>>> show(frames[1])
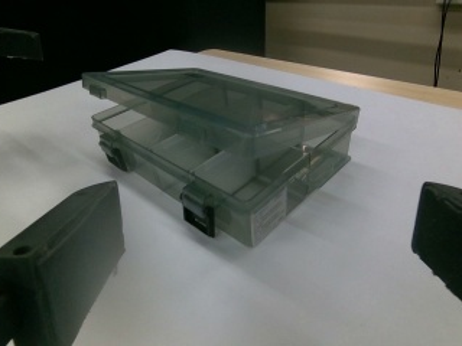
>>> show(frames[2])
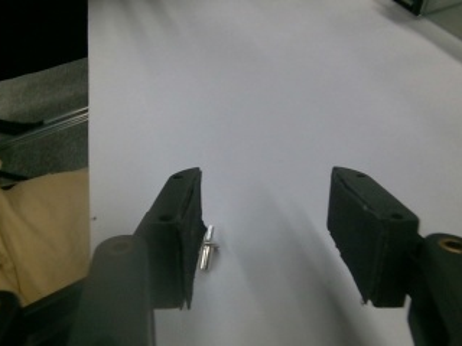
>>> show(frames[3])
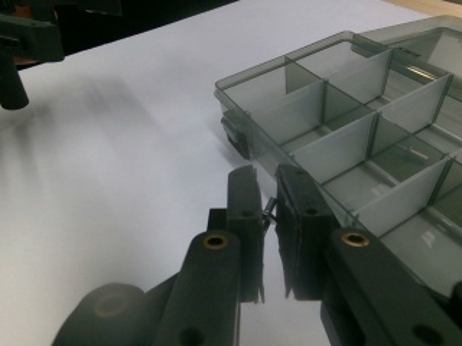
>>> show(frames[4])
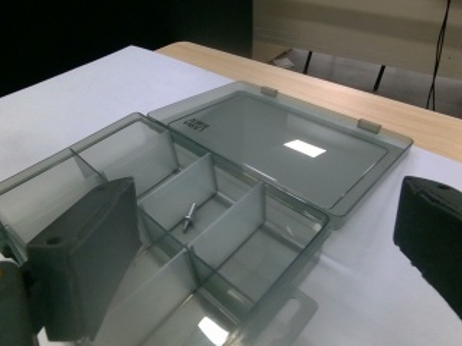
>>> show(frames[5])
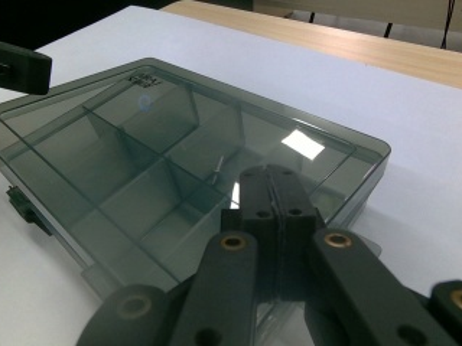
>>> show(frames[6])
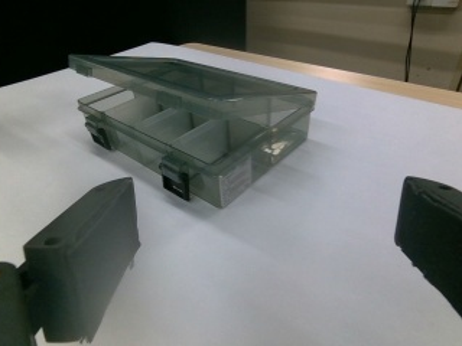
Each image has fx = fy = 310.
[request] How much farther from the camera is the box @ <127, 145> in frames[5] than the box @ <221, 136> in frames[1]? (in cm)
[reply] 4.7 cm
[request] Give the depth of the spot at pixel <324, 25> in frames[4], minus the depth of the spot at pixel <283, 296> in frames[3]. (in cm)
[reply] 120.2 cm
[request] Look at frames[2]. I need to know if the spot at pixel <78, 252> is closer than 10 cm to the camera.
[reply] no
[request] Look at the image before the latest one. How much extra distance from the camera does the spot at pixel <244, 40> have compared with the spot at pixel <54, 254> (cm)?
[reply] 16.4 cm
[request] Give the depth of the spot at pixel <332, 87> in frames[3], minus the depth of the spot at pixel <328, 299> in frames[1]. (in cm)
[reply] 4.8 cm
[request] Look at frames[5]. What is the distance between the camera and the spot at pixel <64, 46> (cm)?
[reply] 41.8 cm
